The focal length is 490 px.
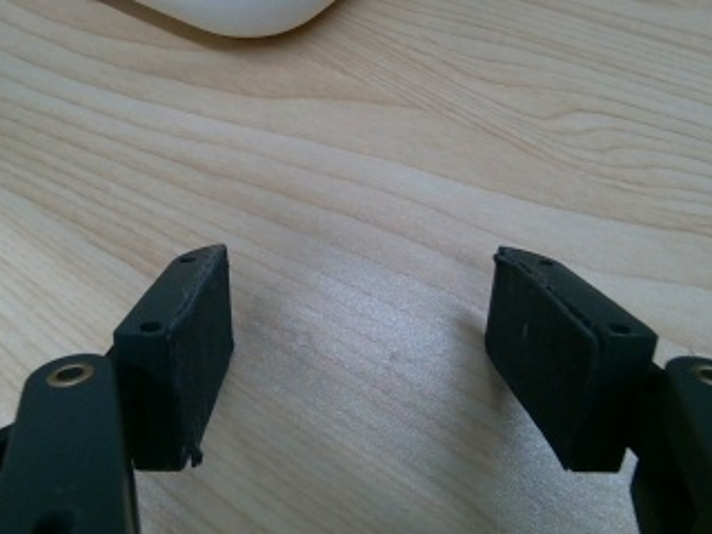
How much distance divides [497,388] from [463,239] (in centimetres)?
3.7

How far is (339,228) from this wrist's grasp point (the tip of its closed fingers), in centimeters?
1.9

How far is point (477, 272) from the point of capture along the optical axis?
0.118 metres

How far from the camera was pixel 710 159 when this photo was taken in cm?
14.1

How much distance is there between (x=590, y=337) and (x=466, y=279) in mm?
53

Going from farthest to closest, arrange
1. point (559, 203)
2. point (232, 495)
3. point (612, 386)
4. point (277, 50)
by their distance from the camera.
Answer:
1. point (277, 50)
2. point (559, 203)
3. point (232, 495)
4. point (612, 386)

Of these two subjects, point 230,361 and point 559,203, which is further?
point 559,203

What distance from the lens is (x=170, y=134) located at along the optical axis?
5.24 inches

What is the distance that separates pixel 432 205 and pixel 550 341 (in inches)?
2.37

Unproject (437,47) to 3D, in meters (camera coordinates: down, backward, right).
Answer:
(-0.071, -0.157, 0.026)

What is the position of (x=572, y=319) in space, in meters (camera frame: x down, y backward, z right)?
(0.007, -0.068, 0.029)

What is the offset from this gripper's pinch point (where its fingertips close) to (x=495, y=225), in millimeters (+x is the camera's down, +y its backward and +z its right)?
(-17, -12, 34)

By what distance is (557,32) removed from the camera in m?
0.165

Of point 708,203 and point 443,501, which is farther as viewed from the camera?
point 708,203

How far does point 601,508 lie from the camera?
94 millimetres

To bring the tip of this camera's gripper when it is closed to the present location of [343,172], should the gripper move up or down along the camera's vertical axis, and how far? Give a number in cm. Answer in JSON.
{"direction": "up", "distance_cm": 3.2}

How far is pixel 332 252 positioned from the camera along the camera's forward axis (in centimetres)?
11.8

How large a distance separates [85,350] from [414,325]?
73 millimetres

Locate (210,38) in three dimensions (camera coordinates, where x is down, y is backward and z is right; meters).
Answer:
(-0.074, -0.154, -0.048)

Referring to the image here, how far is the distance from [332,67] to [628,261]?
99 millimetres

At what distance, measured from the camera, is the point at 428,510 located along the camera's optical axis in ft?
0.301

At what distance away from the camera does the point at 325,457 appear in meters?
0.095

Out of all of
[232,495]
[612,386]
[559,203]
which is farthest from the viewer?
[559,203]

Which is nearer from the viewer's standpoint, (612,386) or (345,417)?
(612,386)

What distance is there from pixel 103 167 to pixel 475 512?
121 mm

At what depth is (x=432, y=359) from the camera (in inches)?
4.19

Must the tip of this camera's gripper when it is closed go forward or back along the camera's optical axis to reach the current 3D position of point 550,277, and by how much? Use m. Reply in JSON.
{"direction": "back", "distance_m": 0.034}
